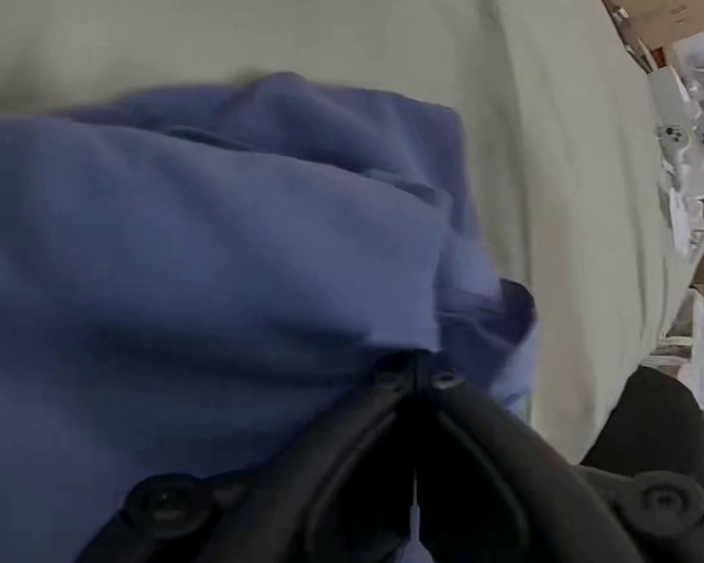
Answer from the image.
depth at the surface at (662, 175) (inches): 15
depth at the surface at (699, 232) (inches): 20
depth at the surface at (457, 414) (inches): 3
depth reading for the surface at (356, 442) (inches): 3
